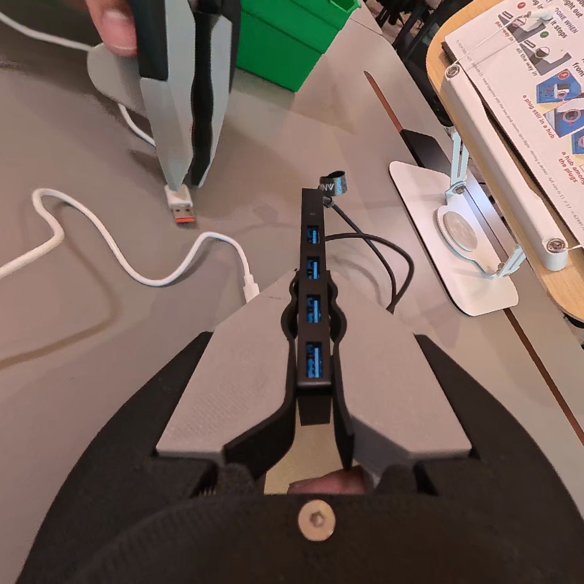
- Quick check: how far is the spot at 572,217 from the spot at 114,3 in mm?
- about 321 millimetres
- How far is the spot at 405,335 located from the spot at 105,340 in mm?
- about 153 millimetres
- What's nearer the camera in this picture, the spot at 572,217 or the spot at 279,6?
- the spot at 572,217
